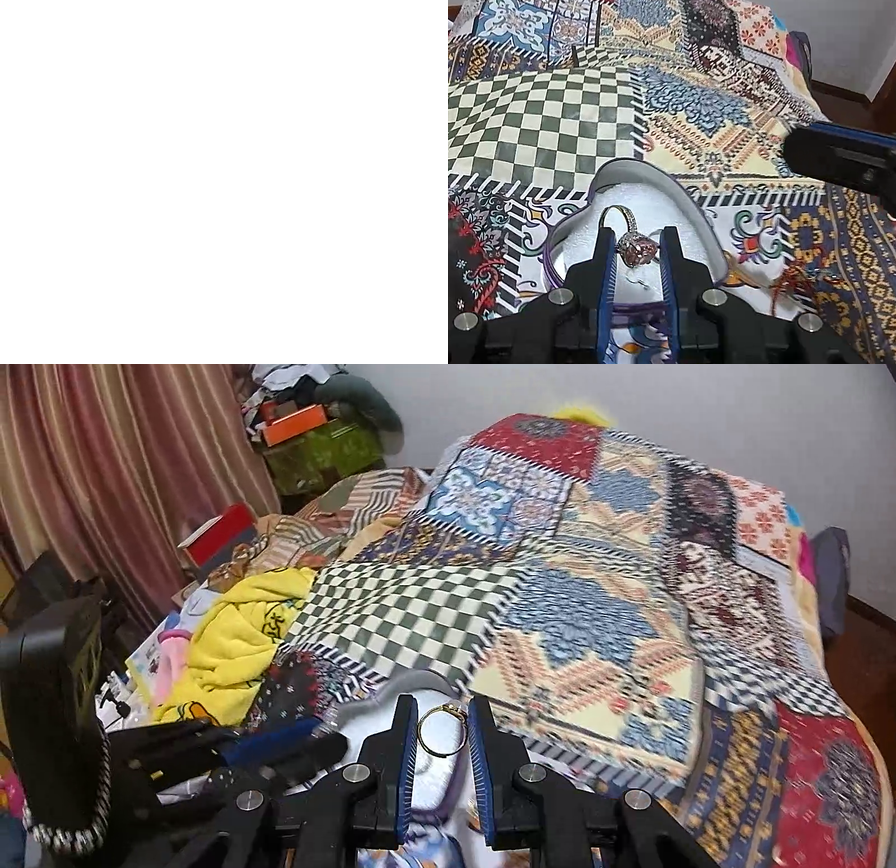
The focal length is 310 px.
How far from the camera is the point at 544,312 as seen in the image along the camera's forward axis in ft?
0.233

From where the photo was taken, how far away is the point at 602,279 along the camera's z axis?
89 millimetres

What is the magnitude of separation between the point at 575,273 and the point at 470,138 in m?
0.168

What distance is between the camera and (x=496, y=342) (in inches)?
2.44

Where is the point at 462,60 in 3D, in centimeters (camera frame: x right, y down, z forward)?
(-28.5, -16.3, 33.3)

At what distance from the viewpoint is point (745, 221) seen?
0.782 feet

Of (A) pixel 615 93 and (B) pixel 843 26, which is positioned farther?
(B) pixel 843 26

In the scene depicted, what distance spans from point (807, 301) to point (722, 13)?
0.636 meters

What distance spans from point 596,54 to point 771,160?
0.927 feet

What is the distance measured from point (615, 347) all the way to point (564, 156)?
136mm

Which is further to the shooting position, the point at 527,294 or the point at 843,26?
the point at 843,26

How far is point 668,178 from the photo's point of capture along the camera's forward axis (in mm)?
202

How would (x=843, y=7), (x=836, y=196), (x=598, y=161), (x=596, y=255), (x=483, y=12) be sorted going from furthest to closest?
(x=843, y=7), (x=483, y=12), (x=836, y=196), (x=598, y=161), (x=596, y=255)

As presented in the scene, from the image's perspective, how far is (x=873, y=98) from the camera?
191.4 centimetres

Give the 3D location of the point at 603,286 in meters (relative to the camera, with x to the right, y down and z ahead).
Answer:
(-0.019, 0.031, 0.087)

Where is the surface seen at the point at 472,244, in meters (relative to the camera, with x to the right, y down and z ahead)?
(-0.123, 0.042, 0.164)

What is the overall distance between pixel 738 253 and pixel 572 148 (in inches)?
5.73

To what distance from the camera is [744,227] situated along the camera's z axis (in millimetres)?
237

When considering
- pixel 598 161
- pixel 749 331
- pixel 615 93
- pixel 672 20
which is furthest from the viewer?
pixel 672 20

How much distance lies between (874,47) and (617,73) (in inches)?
84.14

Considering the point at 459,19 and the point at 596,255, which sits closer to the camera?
the point at 596,255

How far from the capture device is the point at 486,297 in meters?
0.144

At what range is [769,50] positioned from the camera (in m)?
0.674
